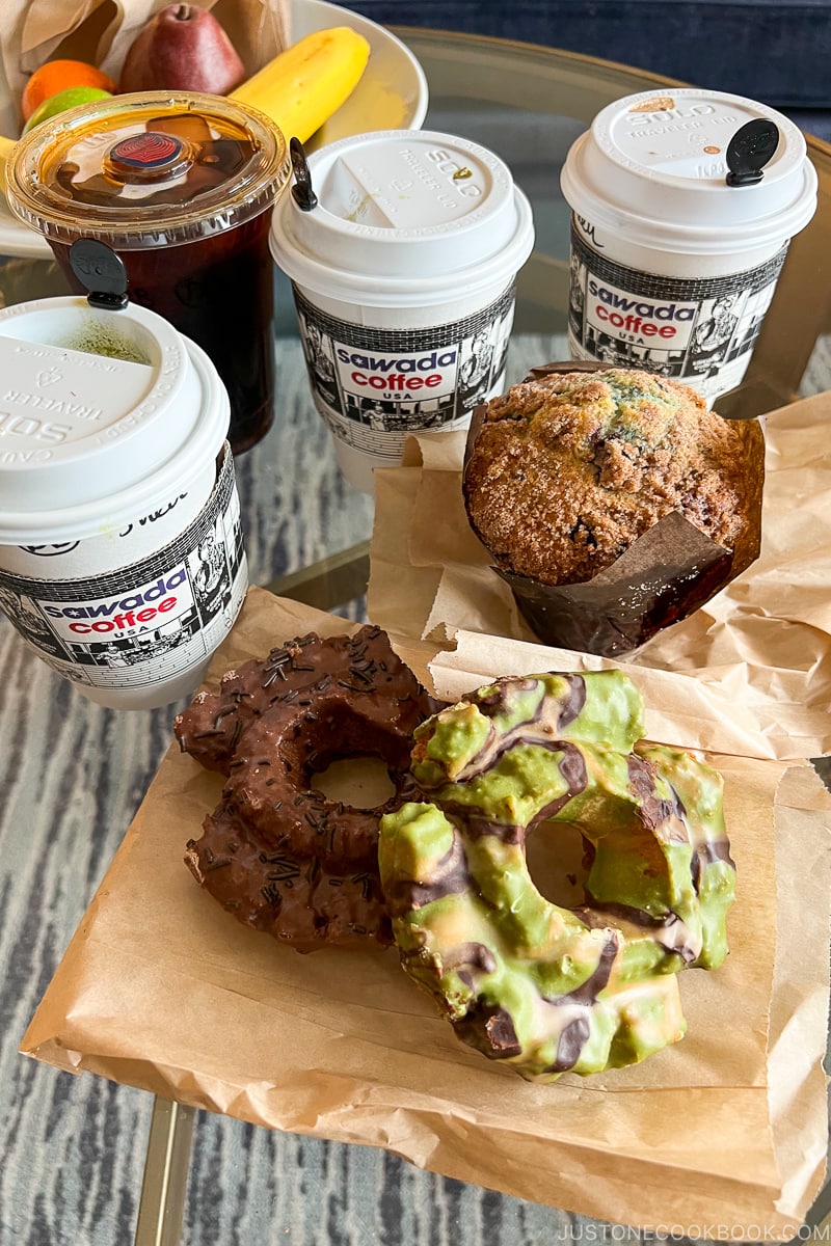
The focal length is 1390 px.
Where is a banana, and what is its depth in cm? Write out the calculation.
Pixel: (307, 80)
Edge pixels: (261, 111), (366, 39)
Span in pixels = sqrt((366 - 261)**2 + (111 - 39)**2) = 127 px
Physical span ~ 5.4 cm
Distance = focal length * physical span / span in pixels = 1390 * 5.4 / 127 = 59.1 cm
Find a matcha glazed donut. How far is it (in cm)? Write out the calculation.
Pixel: (494, 898)
Edge pixels: (532, 678), (581, 1071)
Span in pixels = sqrt((581 - 532)**2 + (1071 - 678)**2) = 396 px
Physical span ~ 10.8 cm
Distance = focal length * physical span / span in pixels = 1390 * 10.8 / 396 = 37.9 cm
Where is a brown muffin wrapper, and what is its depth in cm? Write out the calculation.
Pixel: (642, 568)
Edge pixels: (532, 628), (761, 493)
Span in pixels = sqrt((761 - 532)**2 + (628 - 493)**2) = 266 px
Physical span ~ 8.8 cm
Distance = focal length * physical span / span in pixels = 1390 * 8.8 / 266 = 46.0 cm
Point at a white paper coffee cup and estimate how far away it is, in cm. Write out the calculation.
Pixel: (403, 287)
Edge pixels: (370, 491), (423, 132)
Span in pixels = sqrt((423 - 370)**2 + (491 - 132)**2) = 363 px
Physical span ~ 12.6 cm
Distance = focal length * physical span / span in pixels = 1390 * 12.6 / 363 = 48.2 cm
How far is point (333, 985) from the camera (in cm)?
42.1
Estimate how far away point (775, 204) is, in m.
0.477
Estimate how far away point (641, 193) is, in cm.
48.1
